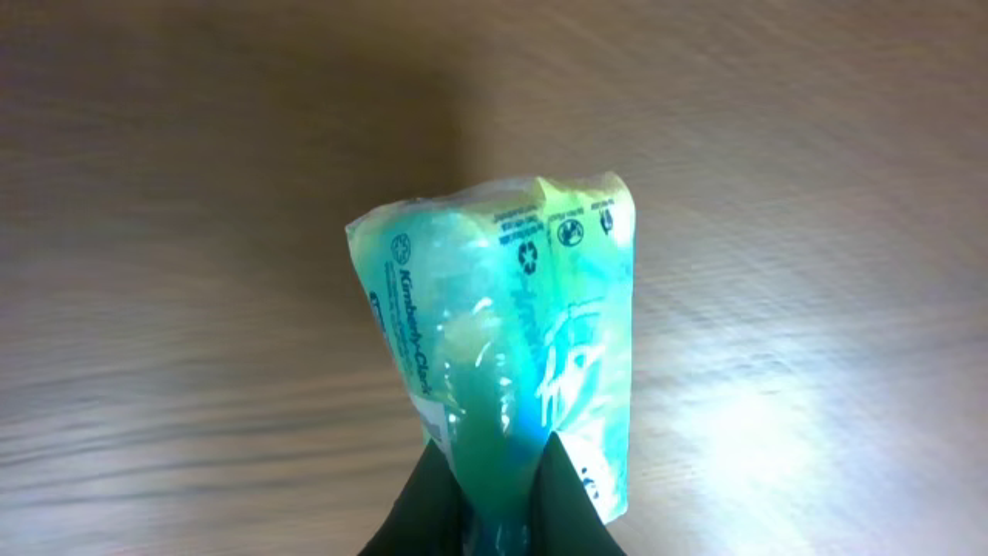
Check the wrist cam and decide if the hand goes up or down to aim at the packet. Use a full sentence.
To line up on the packet, the camera view shows the gripper should go up.

